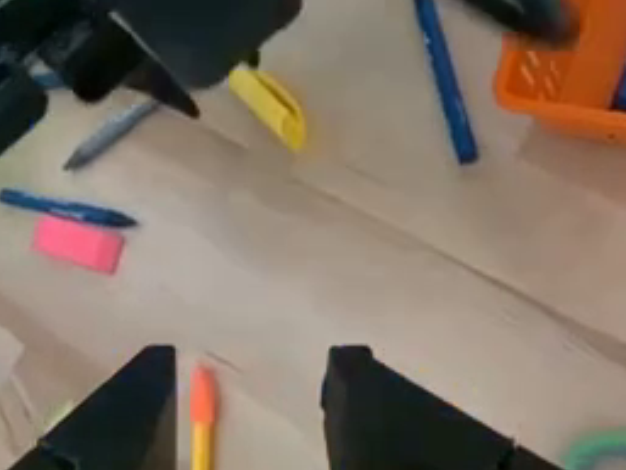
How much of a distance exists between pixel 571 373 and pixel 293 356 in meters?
0.107

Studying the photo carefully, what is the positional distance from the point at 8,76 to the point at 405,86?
171mm

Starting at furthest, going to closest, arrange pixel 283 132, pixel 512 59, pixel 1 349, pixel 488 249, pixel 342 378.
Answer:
pixel 1 349
pixel 283 132
pixel 488 249
pixel 512 59
pixel 342 378

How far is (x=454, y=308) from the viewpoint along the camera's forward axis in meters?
0.321

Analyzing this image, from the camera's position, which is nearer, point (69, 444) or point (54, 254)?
point (69, 444)

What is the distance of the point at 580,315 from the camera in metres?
0.306

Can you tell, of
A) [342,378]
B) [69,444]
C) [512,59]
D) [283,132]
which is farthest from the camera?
[283,132]

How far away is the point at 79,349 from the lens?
37.4 cm

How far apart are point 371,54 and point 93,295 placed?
0.569 feet

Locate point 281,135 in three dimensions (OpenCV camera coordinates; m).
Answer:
(-0.016, -0.045, 0.362)

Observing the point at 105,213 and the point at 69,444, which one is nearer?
the point at 69,444

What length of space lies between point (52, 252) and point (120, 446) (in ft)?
1.107

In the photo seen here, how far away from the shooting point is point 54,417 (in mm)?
369

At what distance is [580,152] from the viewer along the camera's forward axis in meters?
0.321

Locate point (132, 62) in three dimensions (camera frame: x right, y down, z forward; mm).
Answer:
(-65, -61, 275)

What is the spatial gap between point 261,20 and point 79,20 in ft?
0.221

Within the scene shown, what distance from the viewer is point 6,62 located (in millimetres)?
252

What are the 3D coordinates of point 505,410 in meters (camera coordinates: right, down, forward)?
(0.069, 0.065, 0.306)

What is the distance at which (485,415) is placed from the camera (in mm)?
308

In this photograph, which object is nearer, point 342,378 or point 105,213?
point 342,378

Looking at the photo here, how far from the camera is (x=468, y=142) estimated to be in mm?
330

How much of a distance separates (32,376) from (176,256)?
9.7 cm

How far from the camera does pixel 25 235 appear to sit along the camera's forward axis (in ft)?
1.318
